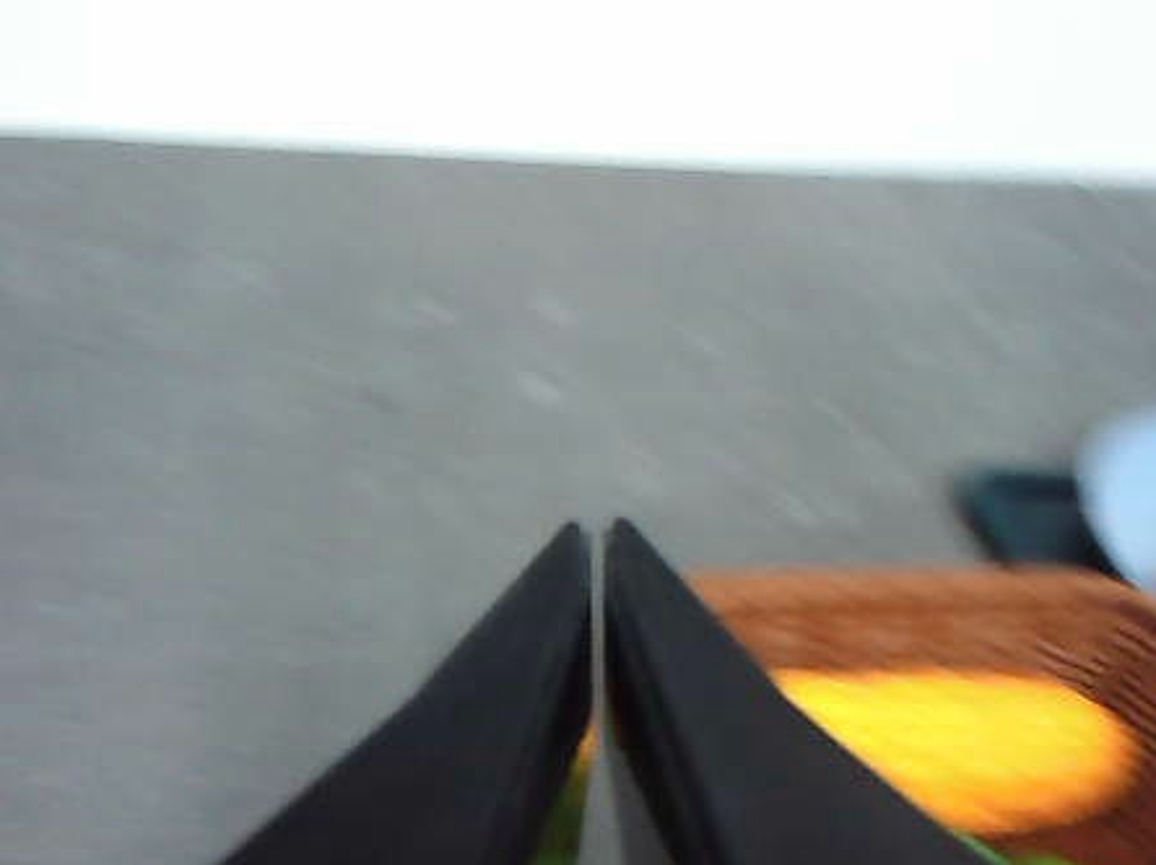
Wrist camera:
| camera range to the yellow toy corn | 14.3 in |
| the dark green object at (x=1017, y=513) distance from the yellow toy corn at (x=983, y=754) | 7.9 in |
